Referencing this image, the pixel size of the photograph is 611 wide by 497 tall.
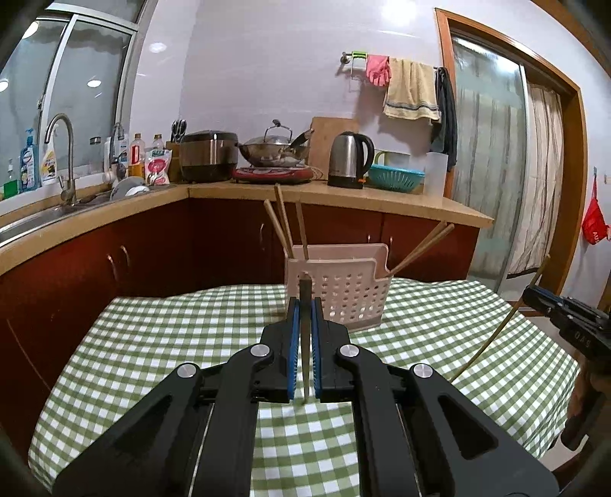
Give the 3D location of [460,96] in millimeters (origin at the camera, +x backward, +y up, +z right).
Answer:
(-1108, 1035, 1065)

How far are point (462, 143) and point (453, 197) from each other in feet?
1.280

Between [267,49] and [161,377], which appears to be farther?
[267,49]

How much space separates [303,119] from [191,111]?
787 mm

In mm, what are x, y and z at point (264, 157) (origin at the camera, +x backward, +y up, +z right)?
(-905, 366, -168)

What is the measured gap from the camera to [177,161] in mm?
1000

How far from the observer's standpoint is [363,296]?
14.93 inches

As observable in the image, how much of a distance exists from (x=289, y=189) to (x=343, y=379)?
0.741 m

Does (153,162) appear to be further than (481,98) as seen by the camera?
No

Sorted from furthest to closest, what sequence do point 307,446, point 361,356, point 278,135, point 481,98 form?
point 481,98, point 278,135, point 307,446, point 361,356

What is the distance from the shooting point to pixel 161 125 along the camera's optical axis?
3.756ft

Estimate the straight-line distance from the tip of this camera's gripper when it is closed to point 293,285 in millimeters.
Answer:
224

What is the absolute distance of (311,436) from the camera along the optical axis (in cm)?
20.8

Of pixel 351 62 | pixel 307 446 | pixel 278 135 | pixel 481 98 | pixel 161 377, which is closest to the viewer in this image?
pixel 307 446

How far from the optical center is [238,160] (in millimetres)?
1064

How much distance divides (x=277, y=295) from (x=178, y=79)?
1624 mm

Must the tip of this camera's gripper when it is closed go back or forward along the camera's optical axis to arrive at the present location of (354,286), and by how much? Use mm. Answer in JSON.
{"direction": "forward", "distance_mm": 234}

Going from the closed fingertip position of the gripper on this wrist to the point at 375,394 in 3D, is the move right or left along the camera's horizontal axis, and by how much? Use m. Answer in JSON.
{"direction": "right", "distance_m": 0.021}

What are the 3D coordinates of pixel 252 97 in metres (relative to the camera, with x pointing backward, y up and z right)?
(-1.162, 0.881, -0.312)

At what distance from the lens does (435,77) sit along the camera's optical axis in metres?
0.875

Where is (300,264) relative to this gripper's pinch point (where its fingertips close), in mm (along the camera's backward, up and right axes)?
(-205, 10, -7)

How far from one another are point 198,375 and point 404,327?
0.433 m

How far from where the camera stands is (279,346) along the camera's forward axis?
85 mm

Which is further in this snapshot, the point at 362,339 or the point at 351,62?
the point at 351,62

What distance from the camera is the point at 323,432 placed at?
214 mm

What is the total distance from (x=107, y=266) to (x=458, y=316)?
2.903ft

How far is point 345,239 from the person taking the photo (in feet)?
2.502
